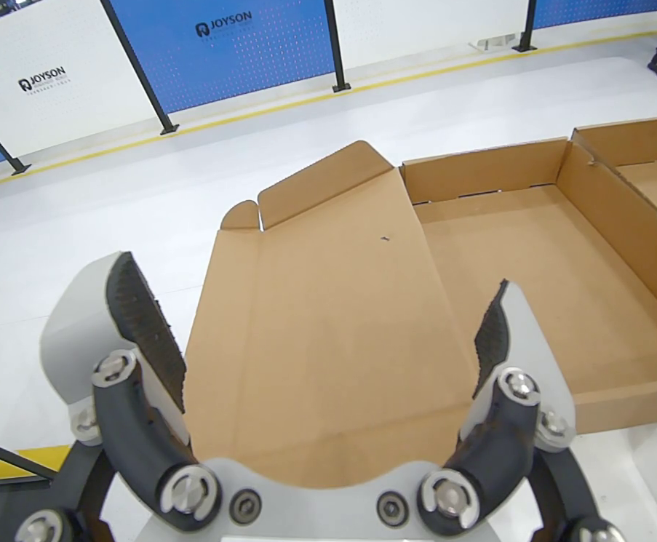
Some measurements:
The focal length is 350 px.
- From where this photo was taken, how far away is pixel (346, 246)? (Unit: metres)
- about 0.383 m
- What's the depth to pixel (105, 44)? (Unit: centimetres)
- about 232.2 cm
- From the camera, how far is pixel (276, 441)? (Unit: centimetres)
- about 26.9 cm
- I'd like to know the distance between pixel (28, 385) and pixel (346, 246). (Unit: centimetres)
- about 151.0 cm
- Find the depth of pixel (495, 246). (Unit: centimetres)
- about 41.0 cm
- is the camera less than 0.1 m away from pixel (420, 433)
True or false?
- false
